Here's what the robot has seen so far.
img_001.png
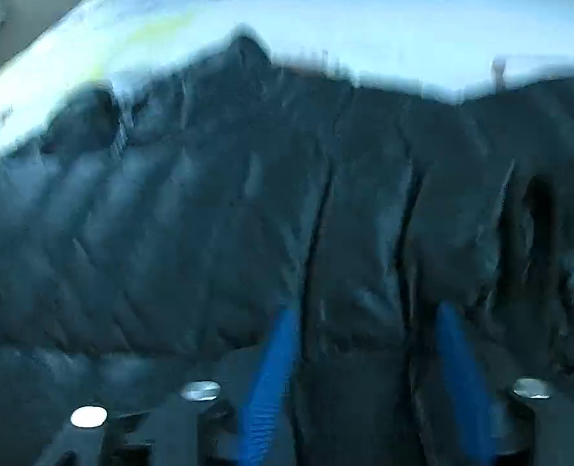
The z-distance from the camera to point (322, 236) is 0.157 m.
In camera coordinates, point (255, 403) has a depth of 0.083 m.
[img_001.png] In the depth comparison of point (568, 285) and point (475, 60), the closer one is point (568, 285).
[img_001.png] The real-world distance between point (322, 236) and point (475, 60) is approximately 0.217 m.
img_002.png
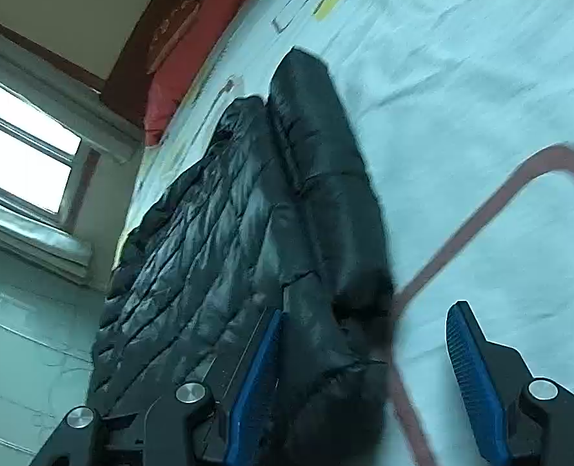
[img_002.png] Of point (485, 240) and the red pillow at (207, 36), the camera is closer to point (485, 240).
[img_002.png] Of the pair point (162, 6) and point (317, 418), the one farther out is point (162, 6).
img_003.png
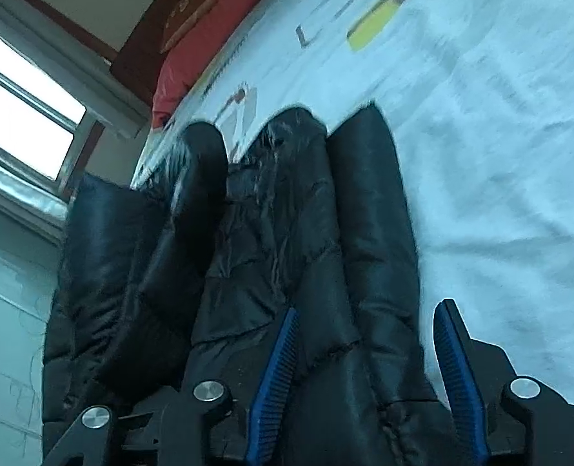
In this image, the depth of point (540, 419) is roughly 0.058 m.
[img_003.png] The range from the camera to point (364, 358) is 0.111 m.
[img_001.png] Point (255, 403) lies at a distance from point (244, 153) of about 0.148 m.
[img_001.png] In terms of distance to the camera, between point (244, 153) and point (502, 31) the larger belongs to point (502, 31).
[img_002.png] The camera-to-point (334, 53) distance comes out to 0.303 m.
